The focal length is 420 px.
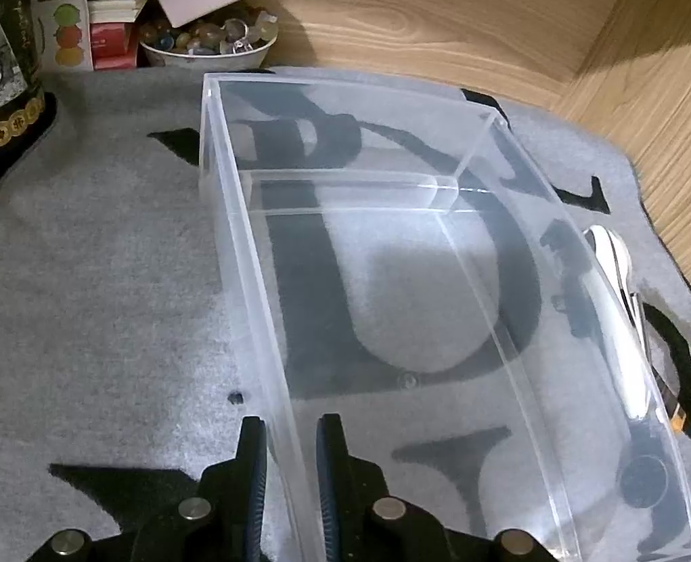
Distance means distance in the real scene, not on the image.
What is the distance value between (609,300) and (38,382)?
25.5 cm

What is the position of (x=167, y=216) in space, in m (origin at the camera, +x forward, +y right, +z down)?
(0.201, -0.091, -0.035)

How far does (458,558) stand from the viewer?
6.4 cm

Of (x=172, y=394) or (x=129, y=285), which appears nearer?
(x=172, y=394)

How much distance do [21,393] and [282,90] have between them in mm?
175

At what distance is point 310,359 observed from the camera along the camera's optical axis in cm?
18.0

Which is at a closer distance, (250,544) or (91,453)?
(250,544)

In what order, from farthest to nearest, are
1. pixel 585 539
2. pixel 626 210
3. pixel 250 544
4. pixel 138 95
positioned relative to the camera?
pixel 626 210
pixel 138 95
pixel 585 539
pixel 250 544

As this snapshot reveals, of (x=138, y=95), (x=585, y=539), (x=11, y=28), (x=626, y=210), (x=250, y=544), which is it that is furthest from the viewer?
(x=626, y=210)

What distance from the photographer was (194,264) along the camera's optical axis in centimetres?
19.0

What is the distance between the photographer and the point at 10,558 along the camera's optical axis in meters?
0.091

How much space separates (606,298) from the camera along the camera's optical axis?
0.168 meters

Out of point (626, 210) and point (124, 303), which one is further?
point (626, 210)

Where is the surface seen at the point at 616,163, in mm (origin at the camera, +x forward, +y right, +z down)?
(398, 319, -144)

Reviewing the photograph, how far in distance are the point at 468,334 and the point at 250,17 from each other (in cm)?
27.4

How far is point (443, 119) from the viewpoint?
8.25 inches

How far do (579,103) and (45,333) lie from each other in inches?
23.82

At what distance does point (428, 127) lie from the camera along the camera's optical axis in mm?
211

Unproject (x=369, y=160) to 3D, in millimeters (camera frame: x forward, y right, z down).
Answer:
(222, 14, -66)

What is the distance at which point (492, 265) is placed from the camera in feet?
0.781

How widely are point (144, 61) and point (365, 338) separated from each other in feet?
0.796

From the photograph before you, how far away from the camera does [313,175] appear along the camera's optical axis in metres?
0.220

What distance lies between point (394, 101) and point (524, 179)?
0.262 feet
